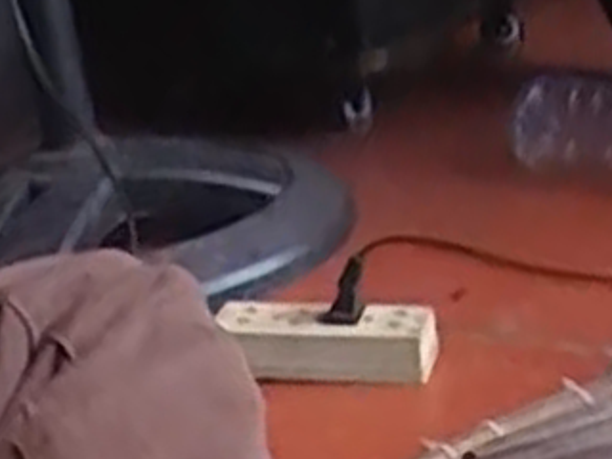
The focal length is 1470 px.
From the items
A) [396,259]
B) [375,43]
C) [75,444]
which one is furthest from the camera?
[375,43]

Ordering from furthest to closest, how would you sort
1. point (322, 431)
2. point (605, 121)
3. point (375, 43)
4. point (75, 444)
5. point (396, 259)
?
point (375, 43) > point (605, 121) > point (396, 259) > point (322, 431) > point (75, 444)

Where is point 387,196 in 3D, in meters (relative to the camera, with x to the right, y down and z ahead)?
(0.070, -0.029, 1.274)

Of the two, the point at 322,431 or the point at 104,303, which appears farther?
the point at 322,431

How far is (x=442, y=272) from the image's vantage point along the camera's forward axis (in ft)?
3.169

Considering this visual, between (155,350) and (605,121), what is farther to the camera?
(605,121)

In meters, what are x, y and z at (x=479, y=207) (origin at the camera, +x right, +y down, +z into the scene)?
(0.142, -0.018, 1.213)

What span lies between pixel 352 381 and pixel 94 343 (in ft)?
1.231

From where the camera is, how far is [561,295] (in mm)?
888

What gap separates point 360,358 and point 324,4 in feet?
1.887

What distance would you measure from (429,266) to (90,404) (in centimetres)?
52.7

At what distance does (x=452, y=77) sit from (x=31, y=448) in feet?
3.359

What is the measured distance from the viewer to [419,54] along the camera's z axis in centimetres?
140.6

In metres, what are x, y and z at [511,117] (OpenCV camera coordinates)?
(0.172, -0.094, 1.243)

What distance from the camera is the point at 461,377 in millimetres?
874

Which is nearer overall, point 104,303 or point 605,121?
point 104,303

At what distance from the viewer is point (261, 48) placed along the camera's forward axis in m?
1.457

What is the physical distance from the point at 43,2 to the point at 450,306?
367mm

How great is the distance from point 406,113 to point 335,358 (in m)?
0.547

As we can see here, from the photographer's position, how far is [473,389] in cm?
85.8

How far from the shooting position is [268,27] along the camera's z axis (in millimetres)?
1434

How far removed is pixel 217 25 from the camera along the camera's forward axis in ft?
4.971

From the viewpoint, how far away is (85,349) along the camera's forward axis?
1.612ft
